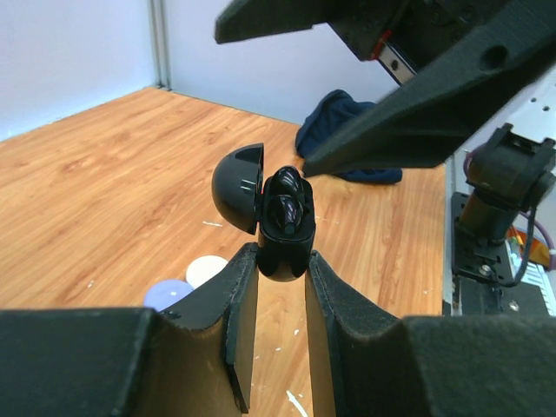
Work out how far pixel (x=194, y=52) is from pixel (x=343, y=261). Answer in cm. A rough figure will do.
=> 69 centimetres
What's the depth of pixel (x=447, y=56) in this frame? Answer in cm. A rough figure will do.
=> 12 centimetres
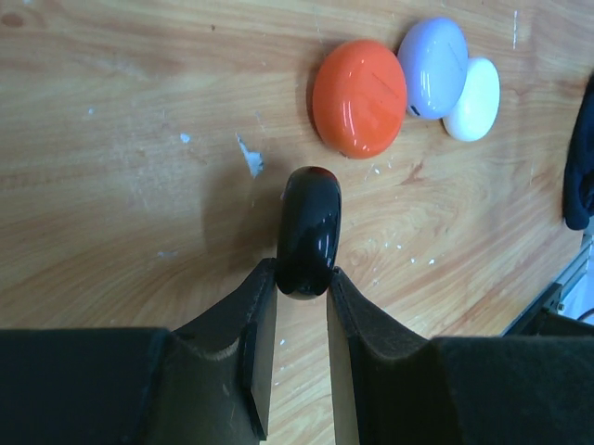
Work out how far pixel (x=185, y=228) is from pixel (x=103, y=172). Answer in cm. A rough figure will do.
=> 3 centimetres
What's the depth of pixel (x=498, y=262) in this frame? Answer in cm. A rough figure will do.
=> 35 centimetres
